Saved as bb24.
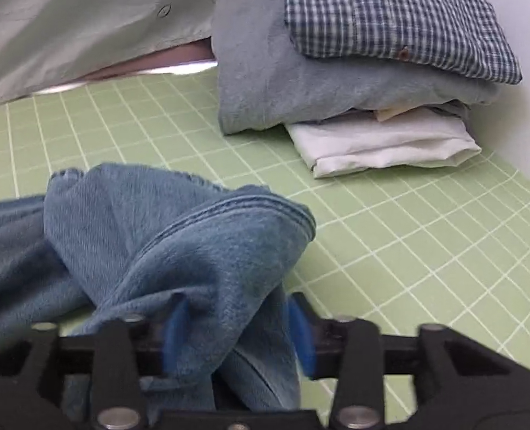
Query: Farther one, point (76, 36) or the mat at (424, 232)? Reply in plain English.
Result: It's point (76, 36).
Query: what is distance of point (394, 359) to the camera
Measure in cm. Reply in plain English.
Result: Point (394, 359) sits about 8.7 centimeters away.
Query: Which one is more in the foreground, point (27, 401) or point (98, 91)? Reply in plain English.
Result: It's point (27, 401).
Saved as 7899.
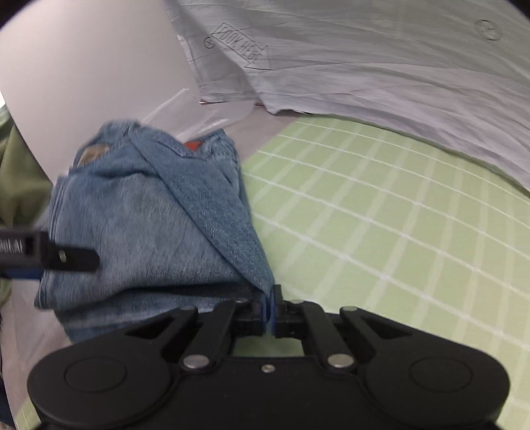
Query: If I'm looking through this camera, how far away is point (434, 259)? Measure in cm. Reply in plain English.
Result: Its depth is about 15.8 centimeters.
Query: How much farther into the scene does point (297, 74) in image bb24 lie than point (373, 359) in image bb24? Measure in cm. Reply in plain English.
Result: Roughly 33.2 centimeters farther from the camera.
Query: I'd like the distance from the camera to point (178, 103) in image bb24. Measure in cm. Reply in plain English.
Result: Maybe 49.8 centimeters.
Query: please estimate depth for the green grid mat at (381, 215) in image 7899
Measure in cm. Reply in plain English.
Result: Its depth is about 19.7 centimeters.
